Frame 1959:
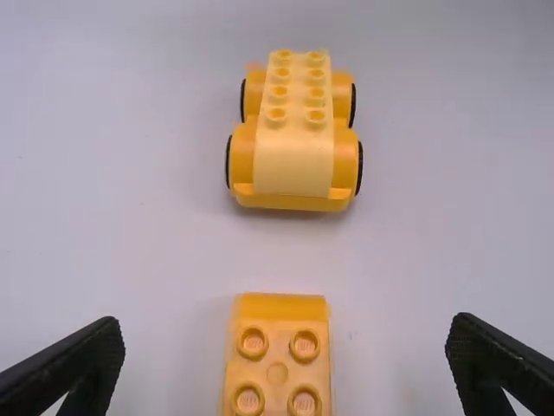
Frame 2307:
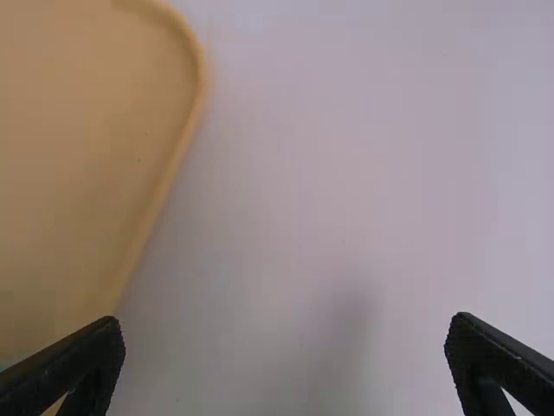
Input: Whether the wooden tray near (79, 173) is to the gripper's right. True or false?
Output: False
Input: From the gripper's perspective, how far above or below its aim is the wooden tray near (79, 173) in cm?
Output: The up/down offset of the wooden tray near (79, 173) from the tool axis, in the gripper frame, is 3.4 centimeters up.
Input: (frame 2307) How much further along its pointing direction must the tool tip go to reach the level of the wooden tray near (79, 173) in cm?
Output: The approach-axis offset between the TCP and the wooden tray near (79, 173) is 3.8 centimeters.
